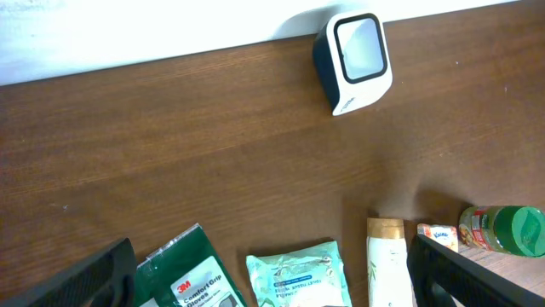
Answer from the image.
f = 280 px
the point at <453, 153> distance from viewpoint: 46 cm
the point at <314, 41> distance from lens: 45 cm
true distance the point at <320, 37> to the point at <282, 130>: 14 cm
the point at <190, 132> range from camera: 38 cm
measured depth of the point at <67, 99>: 36 cm
